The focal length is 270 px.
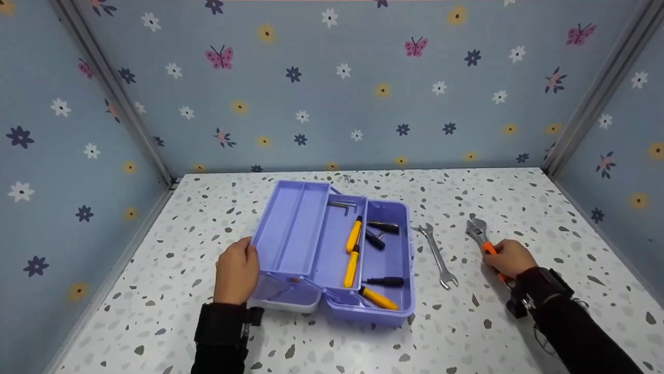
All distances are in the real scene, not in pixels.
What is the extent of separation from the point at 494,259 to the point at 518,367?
181mm

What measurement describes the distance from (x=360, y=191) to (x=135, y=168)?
0.624 meters

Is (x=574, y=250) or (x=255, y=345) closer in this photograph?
(x=255, y=345)

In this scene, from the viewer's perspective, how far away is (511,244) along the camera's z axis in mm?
531

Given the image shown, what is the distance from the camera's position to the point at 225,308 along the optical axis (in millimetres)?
393

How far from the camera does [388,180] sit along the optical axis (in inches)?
31.96

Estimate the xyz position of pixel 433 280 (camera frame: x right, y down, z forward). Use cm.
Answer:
(19.8, 18.8, 57.3)

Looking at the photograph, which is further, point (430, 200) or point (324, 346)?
point (430, 200)

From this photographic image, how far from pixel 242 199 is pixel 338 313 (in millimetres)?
423

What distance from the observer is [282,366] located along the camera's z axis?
464 mm

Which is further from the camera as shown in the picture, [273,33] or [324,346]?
[273,33]

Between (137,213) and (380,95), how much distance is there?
736 millimetres

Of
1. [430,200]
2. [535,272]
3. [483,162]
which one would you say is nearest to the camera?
[535,272]

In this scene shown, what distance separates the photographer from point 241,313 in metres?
0.401

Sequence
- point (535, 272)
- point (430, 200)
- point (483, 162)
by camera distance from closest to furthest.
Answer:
point (535, 272)
point (430, 200)
point (483, 162)

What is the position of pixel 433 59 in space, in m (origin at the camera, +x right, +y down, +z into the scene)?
(0.228, -0.317, 0.663)

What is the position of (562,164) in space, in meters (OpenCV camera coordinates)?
(0.674, -0.079, 0.828)

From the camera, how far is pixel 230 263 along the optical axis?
42.7 cm

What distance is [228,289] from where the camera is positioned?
1.327ft

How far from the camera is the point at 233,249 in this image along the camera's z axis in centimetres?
44.0

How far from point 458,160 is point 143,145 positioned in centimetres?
92.0

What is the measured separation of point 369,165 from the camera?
2.793 feet

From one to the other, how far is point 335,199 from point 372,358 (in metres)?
0.322
